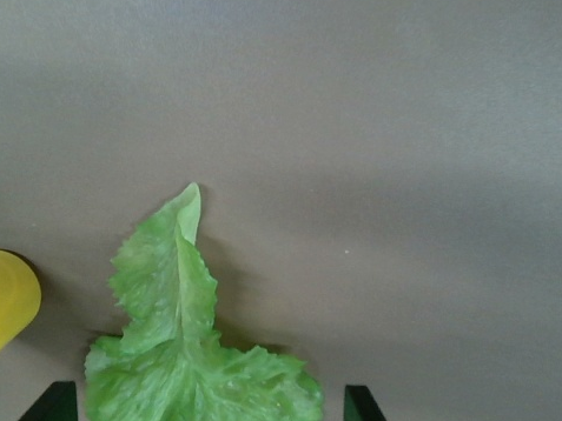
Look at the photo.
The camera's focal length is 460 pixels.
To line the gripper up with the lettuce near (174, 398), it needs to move 2.5 centimetres left.
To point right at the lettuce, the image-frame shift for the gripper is down.
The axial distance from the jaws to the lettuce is 7.3 centimetres.
